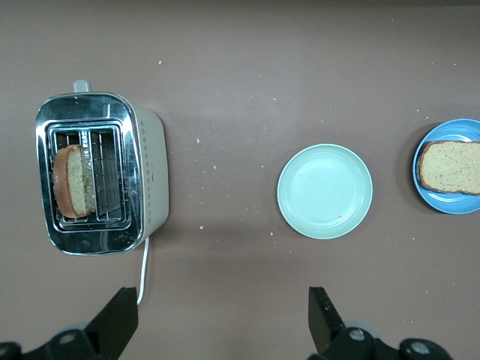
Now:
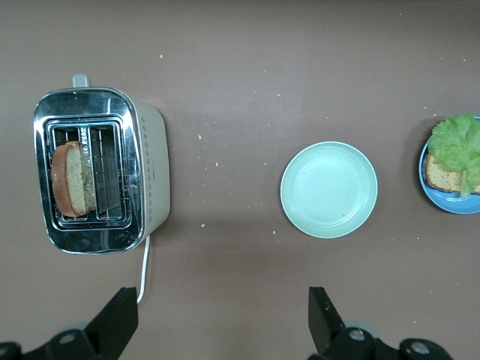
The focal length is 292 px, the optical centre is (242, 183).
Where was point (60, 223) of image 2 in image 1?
[61, 225]
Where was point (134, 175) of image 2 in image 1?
[134, 177]
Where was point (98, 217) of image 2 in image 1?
[98, 219]
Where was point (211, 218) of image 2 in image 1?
[210, 220]
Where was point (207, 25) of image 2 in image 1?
[204, 31]
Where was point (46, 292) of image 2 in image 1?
[46, 295]
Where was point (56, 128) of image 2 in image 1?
[57, 132]
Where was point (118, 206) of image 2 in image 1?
[118, 208]
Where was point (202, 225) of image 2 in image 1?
[201, 227]
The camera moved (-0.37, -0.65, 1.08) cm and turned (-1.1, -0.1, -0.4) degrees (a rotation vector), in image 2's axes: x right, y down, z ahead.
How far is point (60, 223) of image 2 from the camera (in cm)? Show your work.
In image 1: (61, 225)
Lens distortion: small
Corrected for the turn = (61, 225) rotated by (1.1, 0.1, 0.4) degrees = (62, 218)
Shift in y = 218 - 223 = -5 px, too small to triangulate
Depth: about 42.6 cm
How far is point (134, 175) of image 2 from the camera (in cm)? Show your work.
In image 1: (134, 177)
Lens distortion: small
Corrected for the turn = (134, 177) rotated by (1.1, 0.1, 0.4) degrees = (135, 171)
Shift in y = 171 - 175 = -4 px, too small to triangulate
Depth: about 42.3 cm
